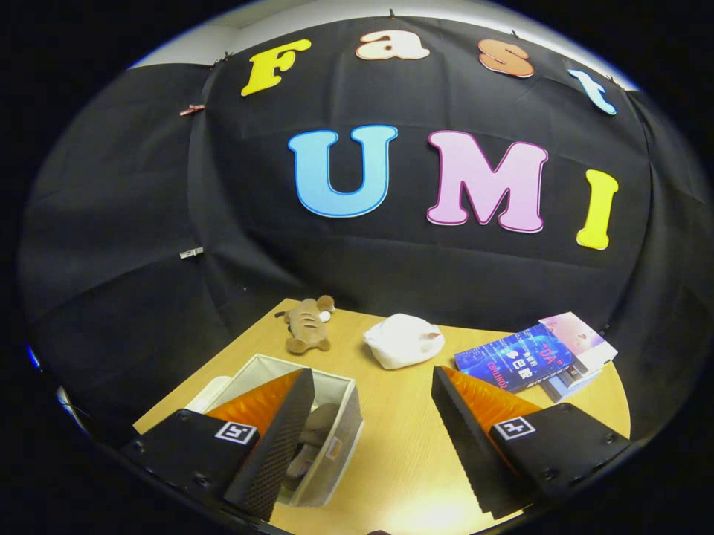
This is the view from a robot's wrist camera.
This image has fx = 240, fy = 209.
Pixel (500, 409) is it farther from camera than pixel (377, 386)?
nope
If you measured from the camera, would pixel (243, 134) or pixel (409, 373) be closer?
pixel (409, 373)
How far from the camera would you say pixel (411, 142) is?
58.7 centimeters
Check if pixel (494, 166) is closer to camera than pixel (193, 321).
yep
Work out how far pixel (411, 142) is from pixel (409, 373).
69.8 centimeters
